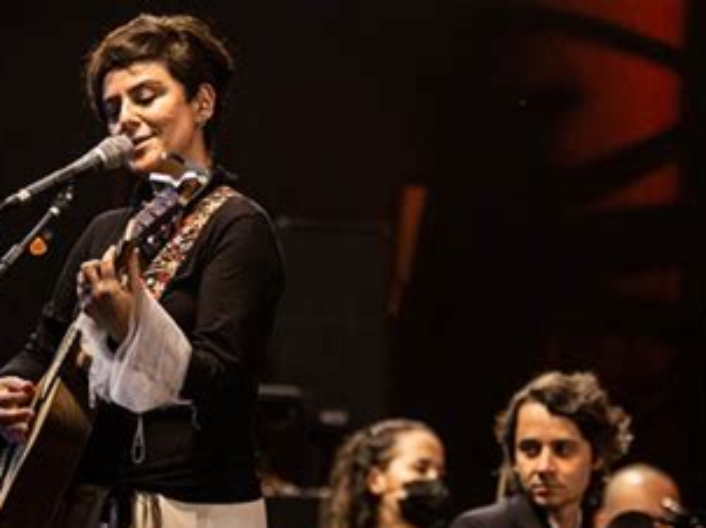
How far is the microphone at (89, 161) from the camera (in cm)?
635.1
